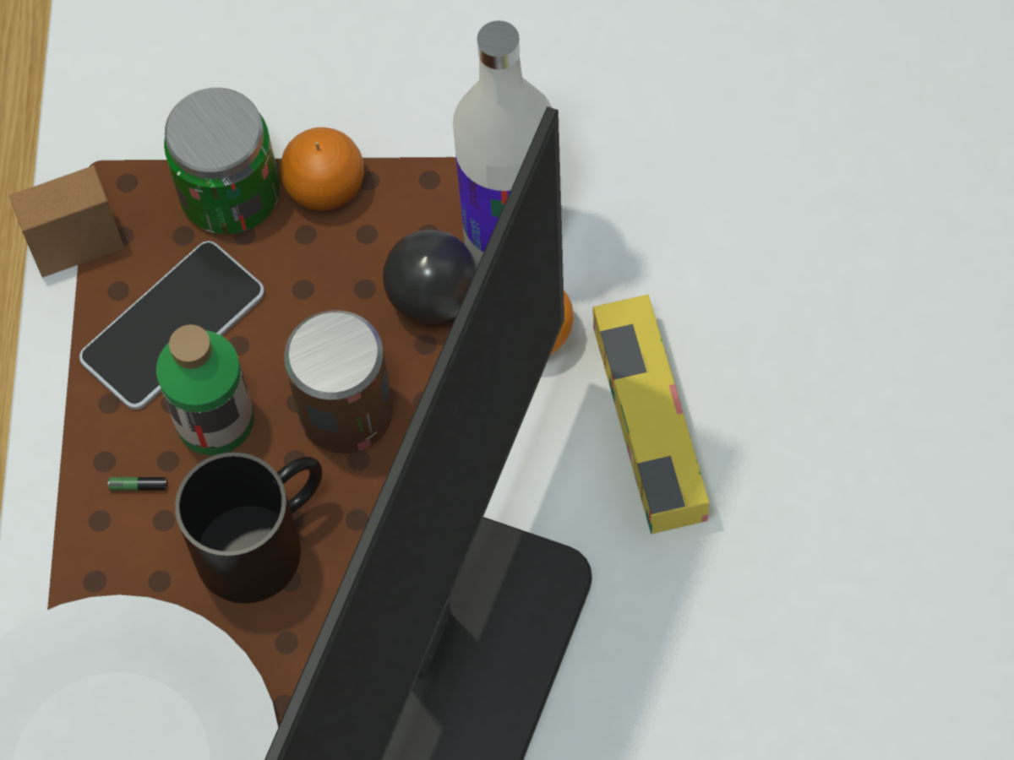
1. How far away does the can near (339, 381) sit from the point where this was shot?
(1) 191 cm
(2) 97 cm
1
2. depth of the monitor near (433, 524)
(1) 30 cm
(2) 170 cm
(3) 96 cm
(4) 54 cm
2
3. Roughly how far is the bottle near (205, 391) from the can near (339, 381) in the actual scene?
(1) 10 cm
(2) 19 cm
1
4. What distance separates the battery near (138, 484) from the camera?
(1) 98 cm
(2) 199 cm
2
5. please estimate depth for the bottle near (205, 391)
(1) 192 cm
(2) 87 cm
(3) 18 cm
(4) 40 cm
1
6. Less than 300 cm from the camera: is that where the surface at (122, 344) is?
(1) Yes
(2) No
1
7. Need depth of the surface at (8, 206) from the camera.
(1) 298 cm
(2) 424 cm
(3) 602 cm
1
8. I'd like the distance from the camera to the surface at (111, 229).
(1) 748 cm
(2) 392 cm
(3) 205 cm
3
